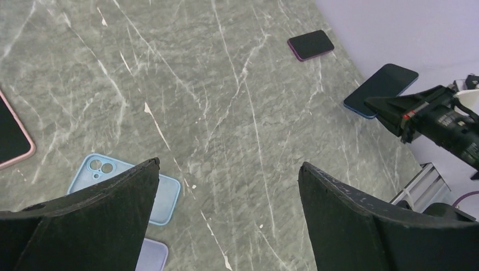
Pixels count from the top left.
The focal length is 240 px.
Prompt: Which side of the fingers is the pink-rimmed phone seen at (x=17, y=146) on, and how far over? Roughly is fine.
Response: Left 31 centimetres.

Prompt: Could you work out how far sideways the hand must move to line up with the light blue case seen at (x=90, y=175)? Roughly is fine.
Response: Left 22 centimetres.

